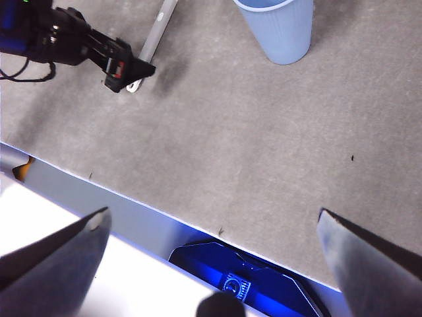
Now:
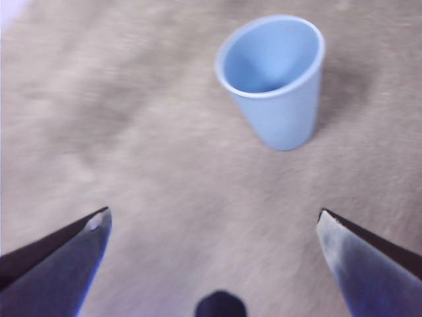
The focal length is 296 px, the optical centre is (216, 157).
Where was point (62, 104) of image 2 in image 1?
hidden
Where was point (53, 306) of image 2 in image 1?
on the gripper
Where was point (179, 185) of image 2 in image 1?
[200, 100]
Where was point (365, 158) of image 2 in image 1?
[351, 64]
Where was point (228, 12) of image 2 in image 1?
out of view
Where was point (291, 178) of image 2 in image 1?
[291, 86]
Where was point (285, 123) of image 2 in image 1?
[285, 36]
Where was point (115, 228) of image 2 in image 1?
[152, 136]
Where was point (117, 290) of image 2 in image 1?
[159, 179]
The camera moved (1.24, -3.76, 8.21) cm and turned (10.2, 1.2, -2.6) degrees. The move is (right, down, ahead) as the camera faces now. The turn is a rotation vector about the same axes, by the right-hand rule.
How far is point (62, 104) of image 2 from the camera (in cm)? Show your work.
Same point in image 1: hidden, so can't triangulate
Estimated depth ≈ 47.4 cm
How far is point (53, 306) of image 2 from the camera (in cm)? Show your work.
Same point in image 1: it moves with the camera, so can't triangulate
Estimated depth ≈ 9.0 cm
